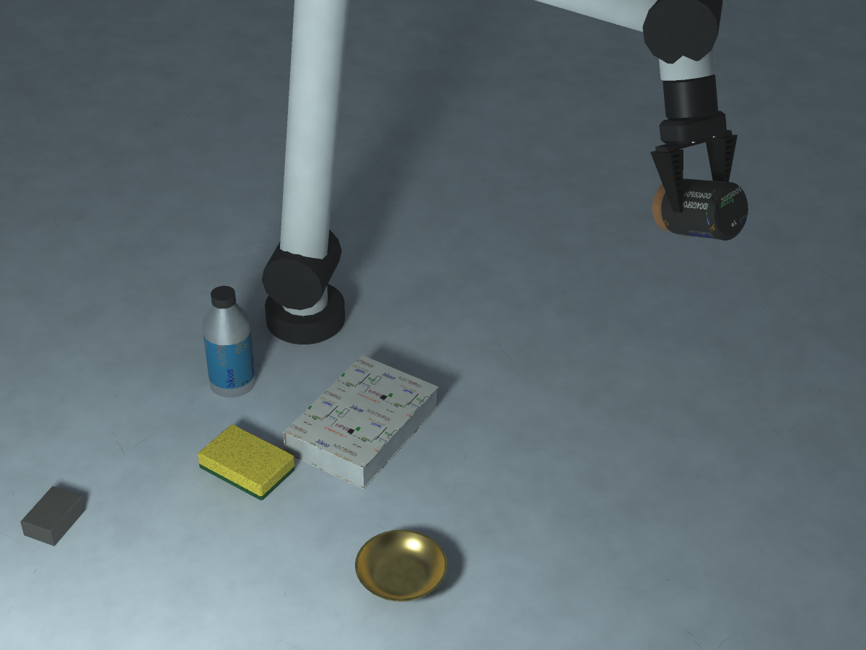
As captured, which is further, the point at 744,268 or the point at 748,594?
the point at 744,268

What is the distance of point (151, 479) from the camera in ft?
5.075

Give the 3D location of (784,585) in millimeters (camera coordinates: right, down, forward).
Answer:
(390, 289, 1434)

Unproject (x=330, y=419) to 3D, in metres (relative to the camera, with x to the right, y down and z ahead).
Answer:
(-0.126, 0.115, 1.581)

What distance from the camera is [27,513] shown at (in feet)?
4.811

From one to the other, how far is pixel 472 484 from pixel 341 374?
26.0cm

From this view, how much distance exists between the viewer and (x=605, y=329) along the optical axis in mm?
1782

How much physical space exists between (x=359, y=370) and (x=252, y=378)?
14.0cm

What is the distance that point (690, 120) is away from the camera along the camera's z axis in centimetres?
147.5

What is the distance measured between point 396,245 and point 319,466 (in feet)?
1.560

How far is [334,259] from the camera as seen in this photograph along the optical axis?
172.8cm

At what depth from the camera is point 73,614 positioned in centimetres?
138.8

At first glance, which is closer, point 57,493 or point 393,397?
point 57,493

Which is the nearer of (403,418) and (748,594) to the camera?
(748,594)

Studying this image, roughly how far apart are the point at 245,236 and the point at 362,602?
722mm

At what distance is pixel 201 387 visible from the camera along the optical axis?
1677mm

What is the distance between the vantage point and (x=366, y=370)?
5.427 feet
